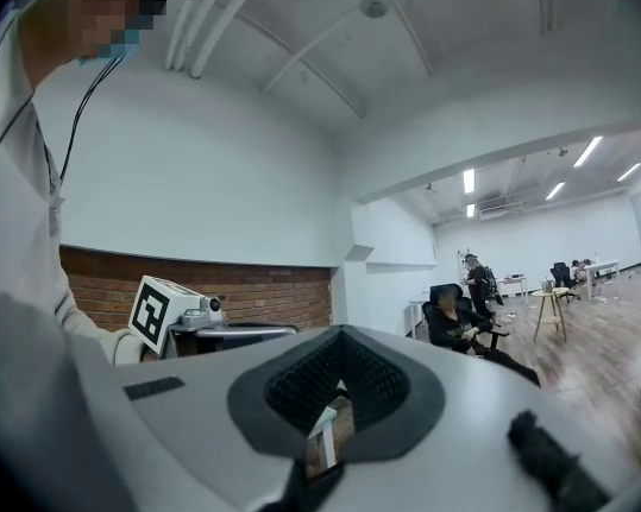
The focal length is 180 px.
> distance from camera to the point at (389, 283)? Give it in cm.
309.1
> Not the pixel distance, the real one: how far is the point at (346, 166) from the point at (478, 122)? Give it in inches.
59.8
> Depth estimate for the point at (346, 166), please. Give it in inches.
80.9
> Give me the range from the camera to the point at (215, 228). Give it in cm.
107.8
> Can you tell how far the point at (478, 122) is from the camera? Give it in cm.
98.6
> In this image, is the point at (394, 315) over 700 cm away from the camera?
no
